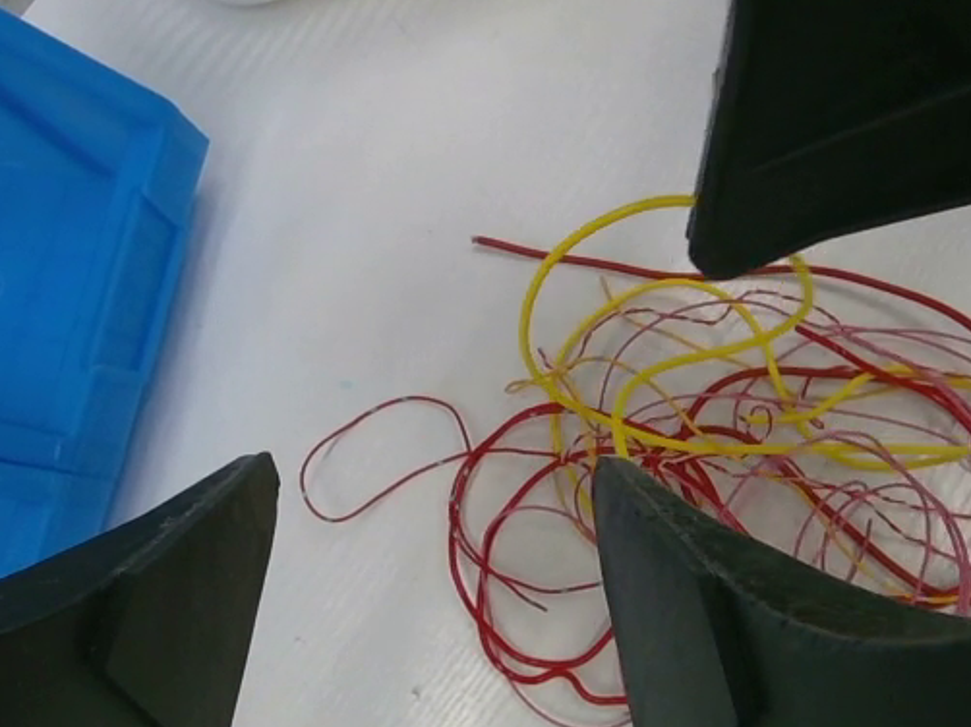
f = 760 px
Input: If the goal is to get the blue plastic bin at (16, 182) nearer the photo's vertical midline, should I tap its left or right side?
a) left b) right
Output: a) left
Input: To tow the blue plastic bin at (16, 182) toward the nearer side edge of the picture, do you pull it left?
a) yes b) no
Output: a) yes
